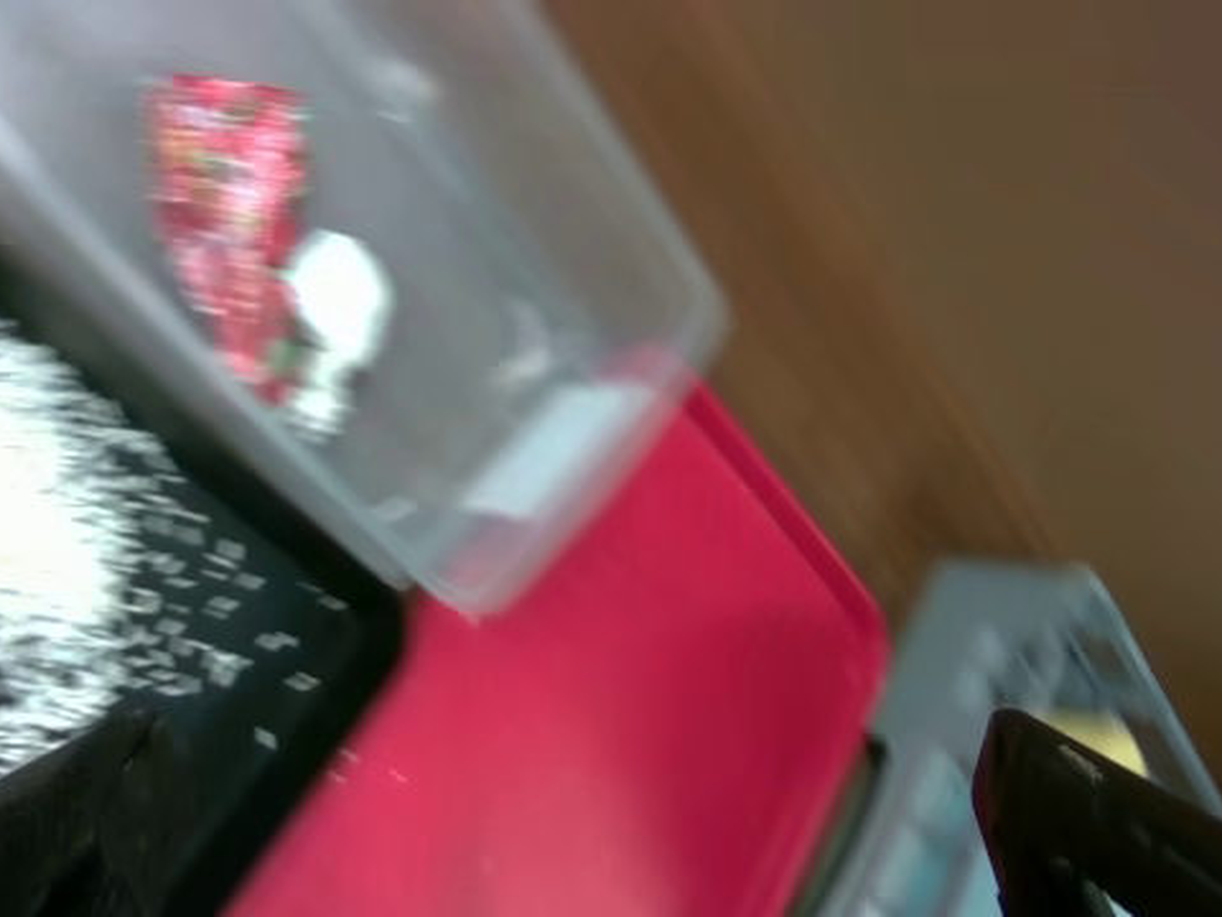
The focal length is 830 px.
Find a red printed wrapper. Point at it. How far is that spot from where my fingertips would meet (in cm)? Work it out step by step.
Where the fingertips would meet: at (574, 753), depth ≈ 9.5 cm
Red printed wrapper: at (227, 123), depth ≈ 33.1 cm
Forward = object depth - fingertip depth = 33.1 - 9.5 = 23.6 cm
Right of the fingertips ≈ -14.2 cm
Down from the fingertips ≈ -16.9 cm
Straight-line distance = sqrt(forward^2 + right^2 + down^2) = sqrt(23.6^2 + (-14.2)^2 + (-16.9)^2) = 32.3 cm
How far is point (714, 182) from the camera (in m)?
0.516
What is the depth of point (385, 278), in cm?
38.1
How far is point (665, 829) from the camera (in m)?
0.455
